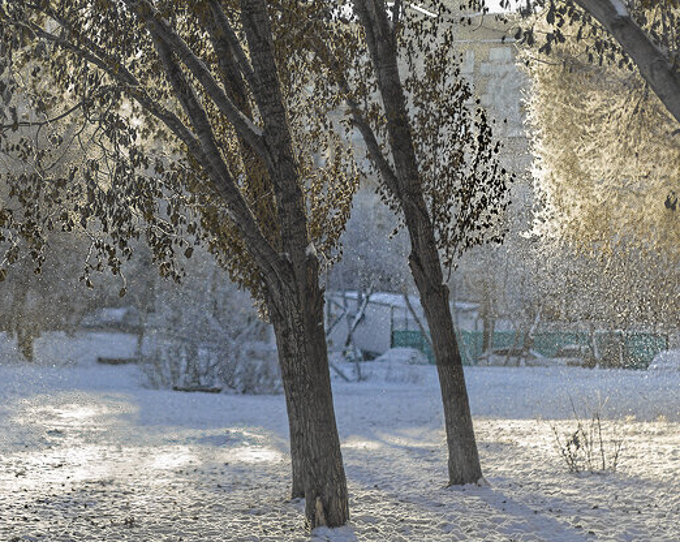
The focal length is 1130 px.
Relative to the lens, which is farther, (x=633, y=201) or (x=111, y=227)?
(x=633, y=201)

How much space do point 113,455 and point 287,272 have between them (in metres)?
5.15

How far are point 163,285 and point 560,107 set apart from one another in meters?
7.51

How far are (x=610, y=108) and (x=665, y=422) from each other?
3966mm

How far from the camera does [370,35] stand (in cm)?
838

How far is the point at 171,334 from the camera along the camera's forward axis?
703 inches

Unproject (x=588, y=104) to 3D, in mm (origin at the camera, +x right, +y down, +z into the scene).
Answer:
(2910, -1952, 13295)

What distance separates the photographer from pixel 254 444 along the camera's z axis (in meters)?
12.1

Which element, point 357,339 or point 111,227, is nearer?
point 111,227

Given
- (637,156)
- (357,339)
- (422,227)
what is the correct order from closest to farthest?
1. (422,227)
2. (637,156)
3. (357,339)

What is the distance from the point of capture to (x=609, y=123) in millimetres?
12508

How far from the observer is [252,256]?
7239mm

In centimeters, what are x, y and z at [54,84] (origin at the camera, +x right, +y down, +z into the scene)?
(-204, -134, 797)

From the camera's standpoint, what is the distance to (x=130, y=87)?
6.67m

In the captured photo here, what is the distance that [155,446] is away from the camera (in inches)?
475

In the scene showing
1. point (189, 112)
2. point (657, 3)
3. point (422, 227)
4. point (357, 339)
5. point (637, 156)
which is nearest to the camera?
point (657, 3)

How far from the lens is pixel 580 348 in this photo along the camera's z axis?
20099 millimetres

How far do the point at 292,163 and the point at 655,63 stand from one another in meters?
2.75

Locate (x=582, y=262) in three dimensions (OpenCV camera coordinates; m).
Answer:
(4.09, -0.15, 19.15)

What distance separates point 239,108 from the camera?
744 centimetres

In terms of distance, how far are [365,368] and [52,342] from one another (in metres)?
5.99

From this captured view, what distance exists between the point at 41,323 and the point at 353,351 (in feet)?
19.2

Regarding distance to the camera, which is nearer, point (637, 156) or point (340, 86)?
point (340, 86)
